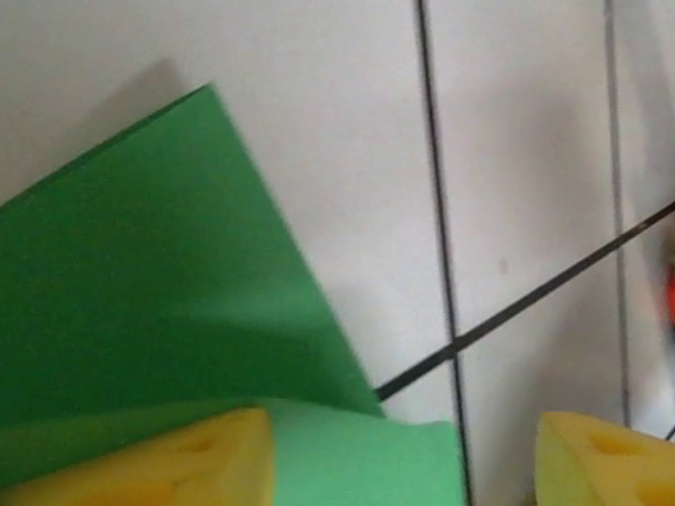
**Question:** The green paper seen at 113,282, relative to the gripper: left side or right side?
**Answer:** Confirmed: left.

**Question:** Project the fingertip-to-green paper seen at 113,282 vector onto the approach axis: how long is it?
**Answer:** Approximately 1.0 centimetres.

